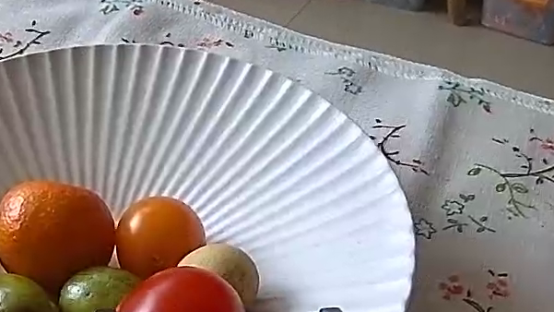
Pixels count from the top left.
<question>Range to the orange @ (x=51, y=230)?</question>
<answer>It's 8.1 in away.</answer>
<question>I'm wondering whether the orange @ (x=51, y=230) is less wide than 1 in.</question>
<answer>Nope</answer>
